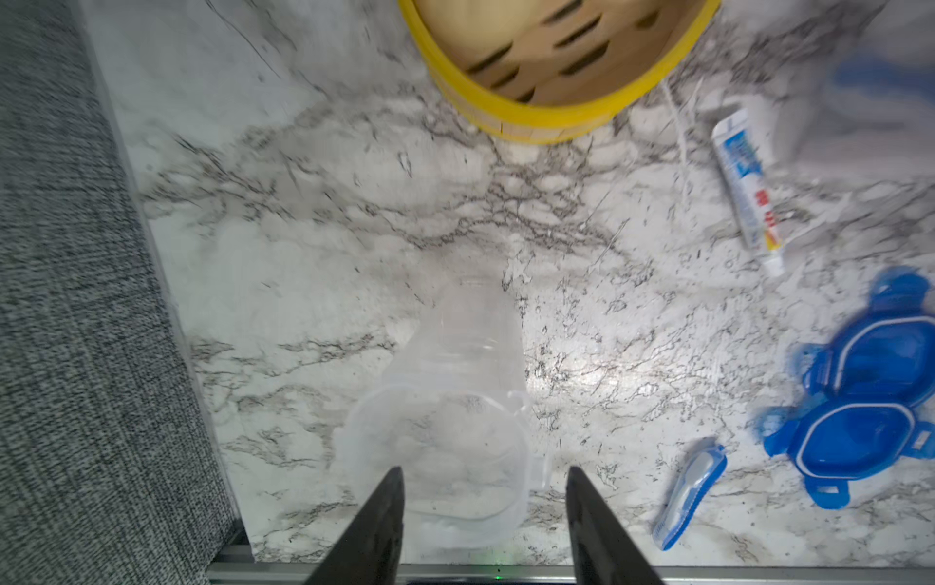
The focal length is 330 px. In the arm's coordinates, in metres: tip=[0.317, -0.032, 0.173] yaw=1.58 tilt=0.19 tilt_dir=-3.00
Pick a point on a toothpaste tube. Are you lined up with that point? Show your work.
Toothpaste tube: pixel (738, 159)
Where the gripper would land: (483, 305)
Offset right in the picture ≈ 0.161 m
Offset up in the picture ≈ 0.097 m
Picture right, in the arm's axes = (cos(yaw), sin(yaw)) = (cos(1.58), sin(1.58)) = (-0.009, 1.000)
Picture up, in the arm's axes = (-sin(yaw), cos(yaw)) = (-1.000, -0.009)
Move = offset right * picture right + offset up * picture up = 0.161 * (-0.009, 1.000) + 0.097 * (-1.000, -0.009) = (-0.098, 0.160) m
New position = tip + move = (0.317, -0.032) + (-0.098, 0.160) = (0.219, 0.128) m
Length of the move = sqrt((-0.098)^2 + 0.160^2) = 0.188 m
Lined up (within 0.02 m)? 0.188 >= 0.02, so no
